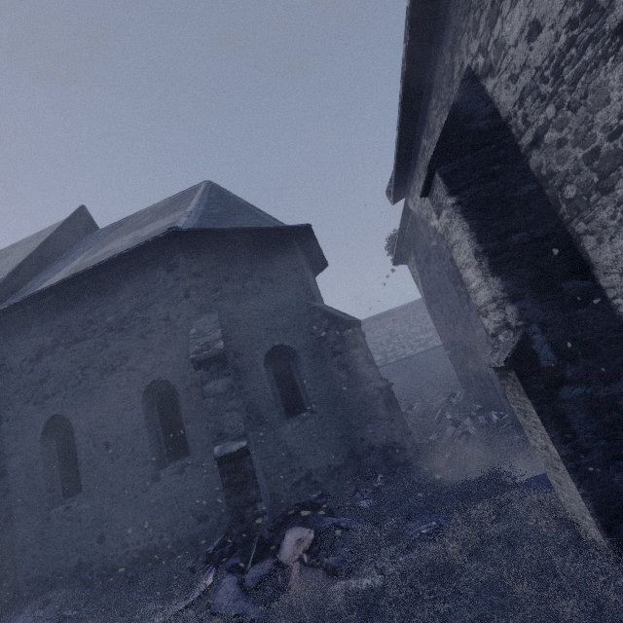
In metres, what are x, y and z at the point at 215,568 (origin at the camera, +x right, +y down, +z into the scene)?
(-1.63, 4.36, 5.30)

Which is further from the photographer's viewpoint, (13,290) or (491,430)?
(13,290)

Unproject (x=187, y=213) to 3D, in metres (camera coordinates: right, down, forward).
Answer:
(-3.62, -2.86, 9.09)

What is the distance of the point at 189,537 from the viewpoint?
6582 mm

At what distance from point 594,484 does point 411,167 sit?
681 cm

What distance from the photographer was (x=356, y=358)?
8.02m

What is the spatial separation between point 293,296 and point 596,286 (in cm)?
660

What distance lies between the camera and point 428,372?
31328mm

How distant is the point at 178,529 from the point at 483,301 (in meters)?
7.44

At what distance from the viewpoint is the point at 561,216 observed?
3521mm

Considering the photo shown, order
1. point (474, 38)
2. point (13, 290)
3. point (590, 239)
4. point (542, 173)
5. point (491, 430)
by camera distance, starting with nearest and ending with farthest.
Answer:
point (590, 239) < point (542, 173) < point (474, 38) < point (491, 430) < point (13, 290)

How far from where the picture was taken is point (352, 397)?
8078 mm

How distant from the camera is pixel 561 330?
3367 mm

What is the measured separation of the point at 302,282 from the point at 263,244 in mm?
1585

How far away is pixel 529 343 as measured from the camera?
3406 mm

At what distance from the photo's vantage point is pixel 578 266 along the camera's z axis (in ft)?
11.3

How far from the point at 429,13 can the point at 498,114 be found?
1.82 metres

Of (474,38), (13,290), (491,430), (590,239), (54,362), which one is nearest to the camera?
(590,239)

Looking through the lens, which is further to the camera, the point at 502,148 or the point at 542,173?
the point at 502,148

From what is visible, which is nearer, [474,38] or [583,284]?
[583,284]

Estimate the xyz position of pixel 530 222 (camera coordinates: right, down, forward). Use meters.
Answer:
(2.53, -1.03, 3.61)

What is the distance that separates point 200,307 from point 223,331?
33.4 inches

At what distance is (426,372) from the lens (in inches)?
1235
